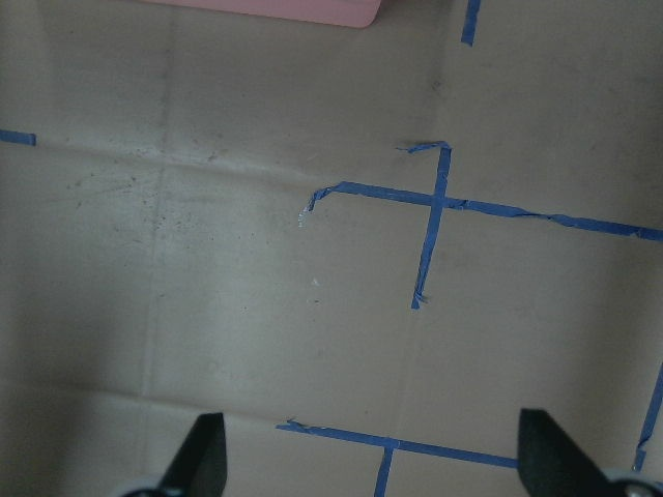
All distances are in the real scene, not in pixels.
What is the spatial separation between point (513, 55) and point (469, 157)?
91 millimetres

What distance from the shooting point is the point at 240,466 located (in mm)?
486

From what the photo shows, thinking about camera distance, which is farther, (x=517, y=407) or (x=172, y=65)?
(x=517, y=407)

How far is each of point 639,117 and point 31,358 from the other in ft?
2.00

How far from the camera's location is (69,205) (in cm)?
45.0

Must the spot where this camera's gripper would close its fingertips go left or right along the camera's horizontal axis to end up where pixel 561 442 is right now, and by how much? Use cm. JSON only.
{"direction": "right", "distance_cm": 4.7}

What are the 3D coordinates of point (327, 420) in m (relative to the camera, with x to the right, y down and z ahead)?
(-0.006, 0.169, 0.472)

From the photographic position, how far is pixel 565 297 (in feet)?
1.44

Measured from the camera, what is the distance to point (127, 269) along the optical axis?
45.8cm

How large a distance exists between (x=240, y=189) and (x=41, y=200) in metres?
0.19

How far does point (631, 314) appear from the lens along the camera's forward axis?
0.44 m

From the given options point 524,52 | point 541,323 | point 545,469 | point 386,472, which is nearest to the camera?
point 545,469

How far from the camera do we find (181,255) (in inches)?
17.81

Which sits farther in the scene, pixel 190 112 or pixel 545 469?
pixel 190 112

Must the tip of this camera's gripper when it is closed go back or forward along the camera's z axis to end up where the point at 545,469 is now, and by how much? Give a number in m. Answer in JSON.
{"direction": "back", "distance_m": 0.034}

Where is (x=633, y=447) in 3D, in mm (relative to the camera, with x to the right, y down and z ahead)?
(288, 192, 460)

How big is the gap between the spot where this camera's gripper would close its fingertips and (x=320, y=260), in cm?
29.0

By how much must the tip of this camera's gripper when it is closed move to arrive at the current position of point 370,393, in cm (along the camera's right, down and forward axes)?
(2.4, 8.3, 30.5)

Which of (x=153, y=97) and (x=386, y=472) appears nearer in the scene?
(x=153, y=97)

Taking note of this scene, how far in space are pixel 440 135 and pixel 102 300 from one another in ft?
1.16

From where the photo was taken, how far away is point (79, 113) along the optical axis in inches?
17.15

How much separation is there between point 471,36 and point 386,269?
0.21 metres

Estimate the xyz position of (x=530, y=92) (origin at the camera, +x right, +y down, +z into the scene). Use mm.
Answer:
(168, -133, 411)

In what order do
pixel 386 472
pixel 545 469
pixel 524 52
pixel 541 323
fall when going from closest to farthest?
pixel 545 469, pixel 524 52, pixel 541 323, pixel 386 472

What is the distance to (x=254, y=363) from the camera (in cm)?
46.6

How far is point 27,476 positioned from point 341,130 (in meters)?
0.48

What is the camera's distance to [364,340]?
17.96 inches
